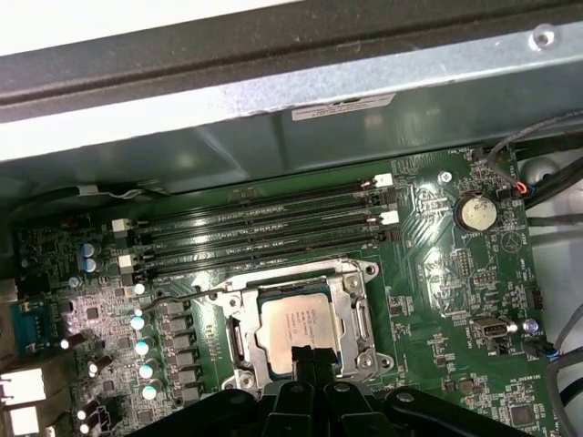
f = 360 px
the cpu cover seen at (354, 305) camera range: 8.2in.
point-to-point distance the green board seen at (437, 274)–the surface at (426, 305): 0.8in.
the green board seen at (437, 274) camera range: 8.3in.
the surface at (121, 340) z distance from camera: 8.5in.
